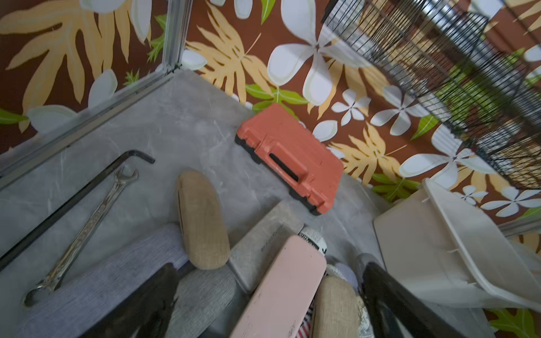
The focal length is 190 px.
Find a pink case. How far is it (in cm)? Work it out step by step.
Position in the image: (275, 311)
Endpoints: (259, 284), (306, 310)
Size in pixels = sqrt((306 - 259)^2 + (310 - 284)^2) = 54 px
Real size ≈ 7.0 cm
Distance = focal length * real size / size in pixels = 190 * 7.0 / 54 = 24.6 cm
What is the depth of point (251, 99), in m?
0.577
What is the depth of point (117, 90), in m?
0.411
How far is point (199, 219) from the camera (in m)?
0.262
